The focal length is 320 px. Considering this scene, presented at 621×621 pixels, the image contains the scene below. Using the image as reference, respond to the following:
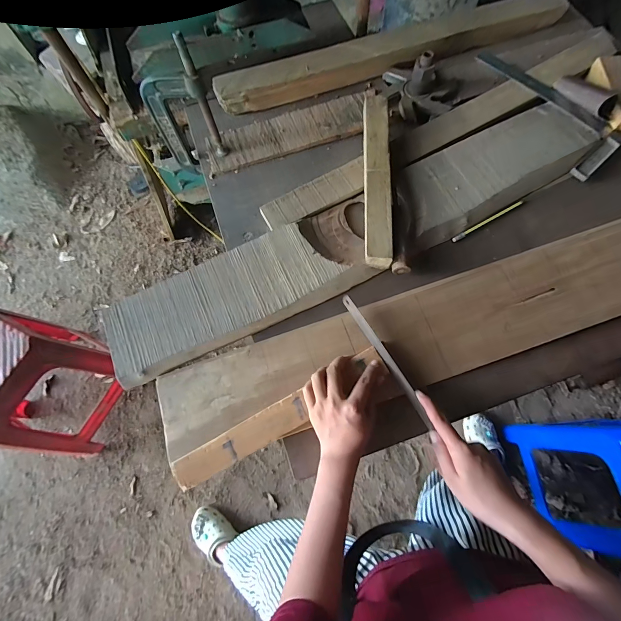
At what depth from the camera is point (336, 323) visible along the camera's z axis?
0.465 metres

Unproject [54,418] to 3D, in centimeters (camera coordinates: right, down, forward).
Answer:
(-97.4, 41.0, 121.6)

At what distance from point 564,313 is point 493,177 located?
240 millimetres

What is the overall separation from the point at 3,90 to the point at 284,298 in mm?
1993

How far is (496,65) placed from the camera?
60.1 centimetres

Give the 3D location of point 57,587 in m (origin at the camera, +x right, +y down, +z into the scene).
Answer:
(-0.816, 0.891, 1.029)

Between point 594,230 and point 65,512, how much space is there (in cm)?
164.5

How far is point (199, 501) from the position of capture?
3.651 feet

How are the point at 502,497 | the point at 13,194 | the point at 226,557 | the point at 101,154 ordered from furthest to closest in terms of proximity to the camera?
the point at 101,154
the point at 13,194
the point at 226,557
the point at 502,497

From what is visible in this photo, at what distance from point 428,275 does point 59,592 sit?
1.476 metres

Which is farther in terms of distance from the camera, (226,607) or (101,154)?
(101,154)

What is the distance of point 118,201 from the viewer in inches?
61.13

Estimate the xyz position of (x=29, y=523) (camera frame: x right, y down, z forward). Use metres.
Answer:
(-0.963, 0.730, 1.097)

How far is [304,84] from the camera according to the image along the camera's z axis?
0.596m

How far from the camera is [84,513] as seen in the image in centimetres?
111.0

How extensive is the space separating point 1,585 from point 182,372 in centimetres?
128.2

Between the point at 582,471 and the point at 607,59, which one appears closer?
the point at 607,59

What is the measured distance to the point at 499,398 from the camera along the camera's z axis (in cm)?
43.7

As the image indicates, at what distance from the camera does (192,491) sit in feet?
3.686

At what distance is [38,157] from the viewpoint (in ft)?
5.070

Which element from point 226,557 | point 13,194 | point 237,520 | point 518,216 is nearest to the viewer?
point 518,216

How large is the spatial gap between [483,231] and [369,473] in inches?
36.43

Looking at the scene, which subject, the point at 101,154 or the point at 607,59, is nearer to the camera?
the point at 607,59
